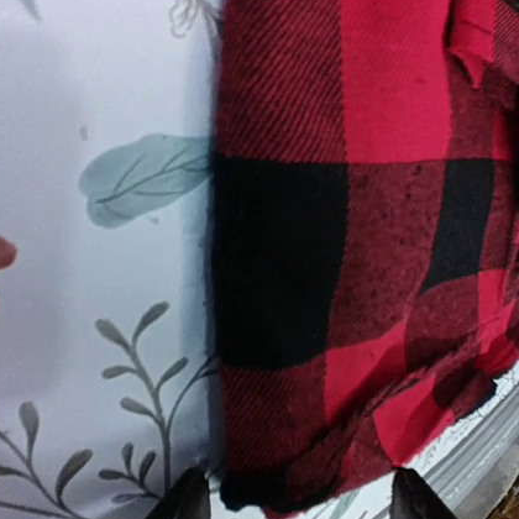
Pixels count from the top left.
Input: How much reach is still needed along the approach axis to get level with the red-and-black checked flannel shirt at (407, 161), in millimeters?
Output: 20
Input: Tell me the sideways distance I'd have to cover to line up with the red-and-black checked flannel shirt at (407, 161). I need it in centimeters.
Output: right: 2.2
